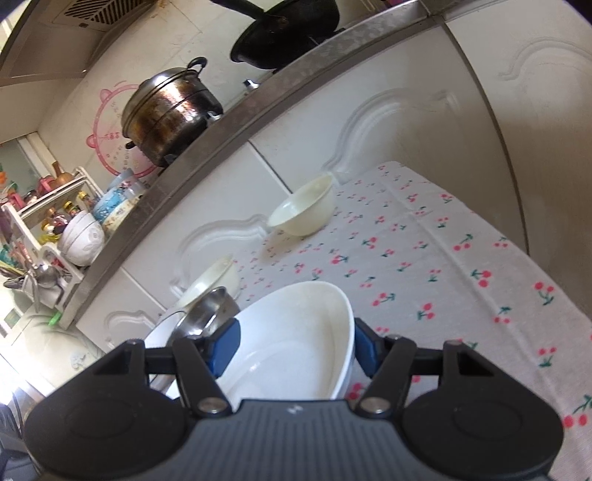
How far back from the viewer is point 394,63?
303 mm

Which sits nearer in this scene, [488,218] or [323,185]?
[323,185]

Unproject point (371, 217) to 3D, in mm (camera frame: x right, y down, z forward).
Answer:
(79, -44, 276)

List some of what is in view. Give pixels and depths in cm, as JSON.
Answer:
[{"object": "steel pot", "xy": [170, 111], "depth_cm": 49.3}, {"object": "small table", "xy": [444, 259], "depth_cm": 16.5}]

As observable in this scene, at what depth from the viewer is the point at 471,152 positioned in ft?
1.197

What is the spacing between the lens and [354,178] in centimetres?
40.1

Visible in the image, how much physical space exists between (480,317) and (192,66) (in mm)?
667

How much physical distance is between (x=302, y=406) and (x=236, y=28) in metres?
0.944

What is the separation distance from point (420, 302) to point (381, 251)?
0.075 metres

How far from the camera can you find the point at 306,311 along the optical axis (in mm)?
166

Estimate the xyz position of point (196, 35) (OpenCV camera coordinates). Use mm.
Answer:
(-310, -707, 614)

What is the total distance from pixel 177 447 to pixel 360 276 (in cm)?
19.1

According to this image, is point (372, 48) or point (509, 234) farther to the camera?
point (509, 234)

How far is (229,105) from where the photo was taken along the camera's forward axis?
0.745 metres

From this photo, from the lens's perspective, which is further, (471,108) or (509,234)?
(509,234)

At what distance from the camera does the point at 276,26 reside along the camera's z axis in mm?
366

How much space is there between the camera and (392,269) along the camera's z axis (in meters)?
0.195

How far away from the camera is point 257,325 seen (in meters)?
0.182
